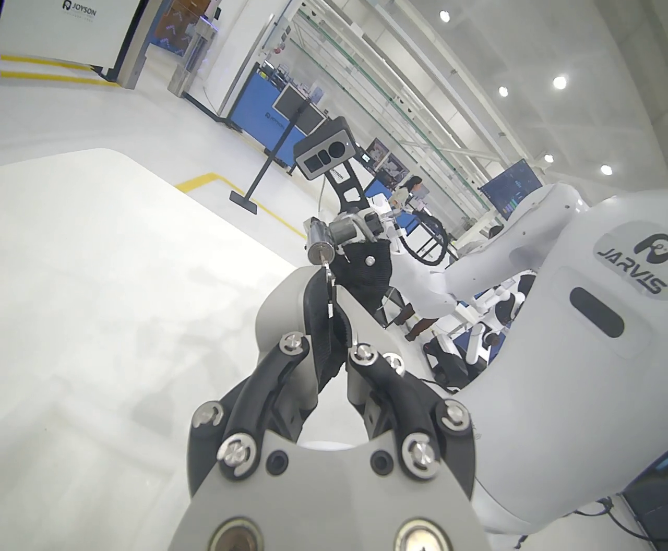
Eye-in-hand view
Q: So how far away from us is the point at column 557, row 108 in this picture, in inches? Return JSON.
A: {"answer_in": 142.8}
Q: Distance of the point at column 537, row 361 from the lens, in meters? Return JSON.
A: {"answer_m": 0.294}
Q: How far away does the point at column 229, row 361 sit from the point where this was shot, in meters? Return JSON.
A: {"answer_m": 0.391}
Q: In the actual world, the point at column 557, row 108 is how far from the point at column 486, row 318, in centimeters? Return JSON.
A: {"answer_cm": 407.6}
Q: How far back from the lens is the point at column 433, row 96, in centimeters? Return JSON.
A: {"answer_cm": 486.5}
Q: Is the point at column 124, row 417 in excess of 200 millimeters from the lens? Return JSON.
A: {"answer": true}
